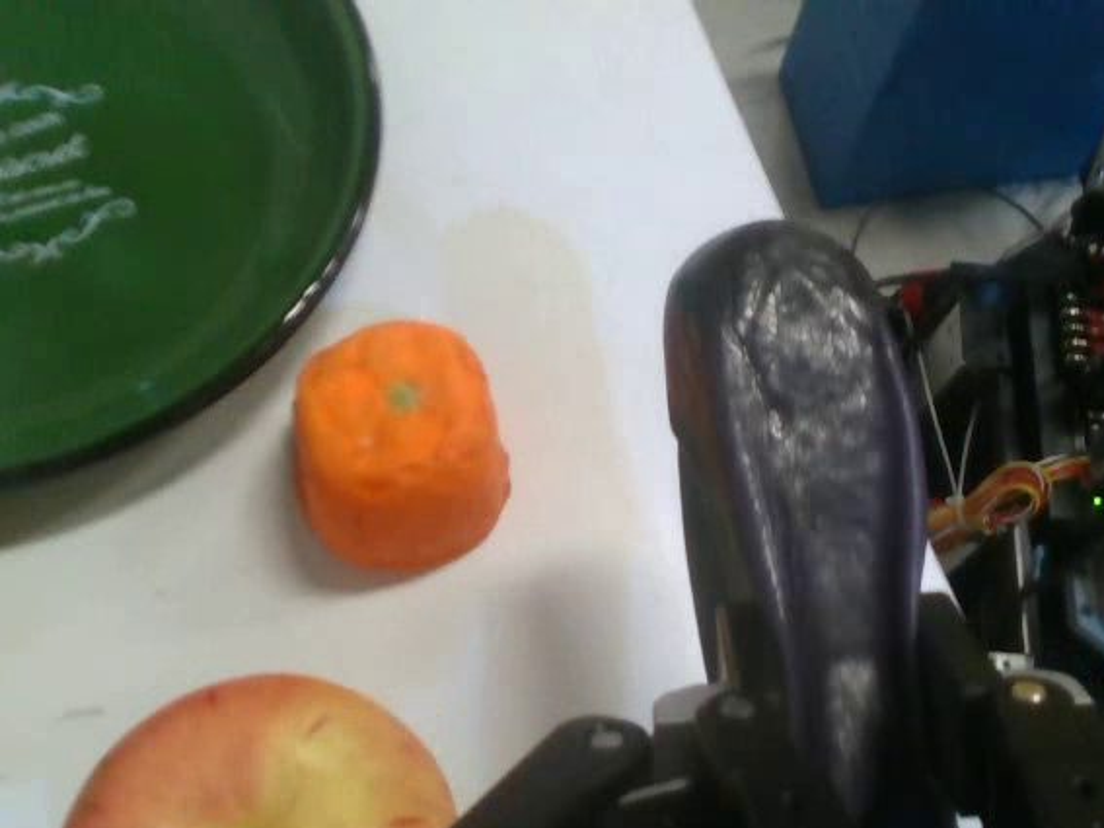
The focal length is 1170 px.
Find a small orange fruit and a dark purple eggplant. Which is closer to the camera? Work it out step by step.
Small orange fruit: at (400, 445), depth ≈ 28.9 cm
Dark purple eggplant: at (809, 507), depth ≈ 17.4 cm
Depths: 17.4 < 28.9
Closer to the camera: dark purple eggplant
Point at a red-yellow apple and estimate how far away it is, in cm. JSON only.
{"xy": [250, 807], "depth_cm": 23.3}
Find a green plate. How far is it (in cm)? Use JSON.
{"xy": [137, 217], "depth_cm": 35.2}
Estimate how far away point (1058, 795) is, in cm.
11.2
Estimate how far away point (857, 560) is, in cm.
17.2
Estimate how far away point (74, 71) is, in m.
0.369
